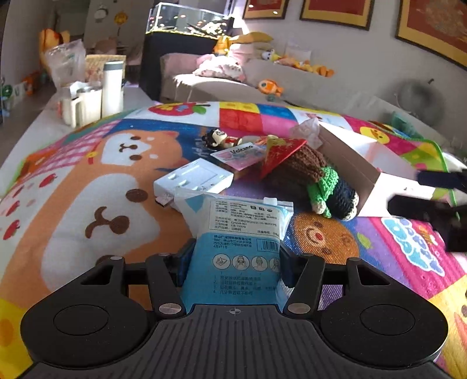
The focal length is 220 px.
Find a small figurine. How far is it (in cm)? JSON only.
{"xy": [216, 138], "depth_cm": 30.7}
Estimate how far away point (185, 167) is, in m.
0.23
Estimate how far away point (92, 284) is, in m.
0.07
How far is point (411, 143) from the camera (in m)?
0.49
